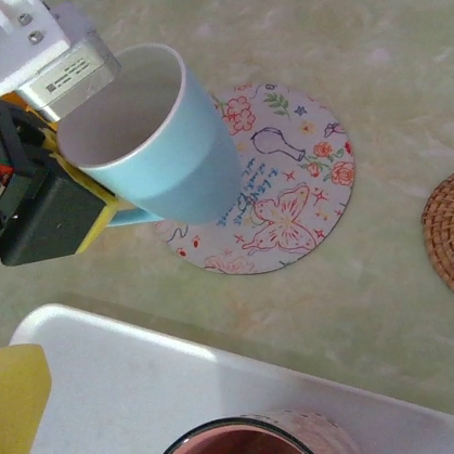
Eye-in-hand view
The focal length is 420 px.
If the cup were removed, would the number of items to the left of the gripper, from the camera's view, go down?

yes

Which side edge of the image, right or left, would the smooth white tray located at (139,378) reach if pushed sideways along the longest route out?

right

Which direction, left or right, would you tug the smooth white tray located at (139,378) to get it nearer the middle of the image?

right

